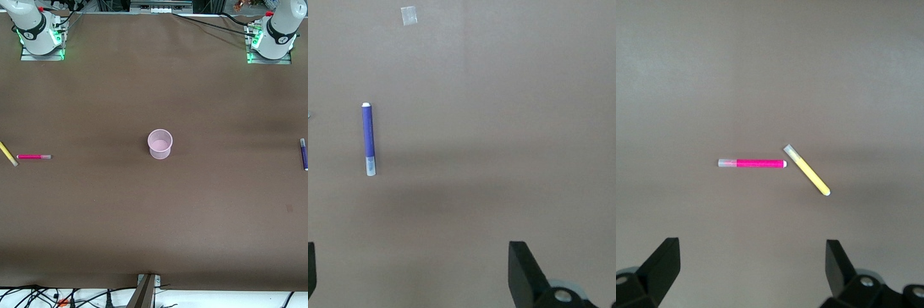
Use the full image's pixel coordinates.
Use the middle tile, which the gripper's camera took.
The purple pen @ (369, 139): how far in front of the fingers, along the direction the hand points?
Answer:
Roughly 42.5 cm.
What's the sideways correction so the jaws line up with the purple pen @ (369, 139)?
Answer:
I'd say 10.5 cm to the left.
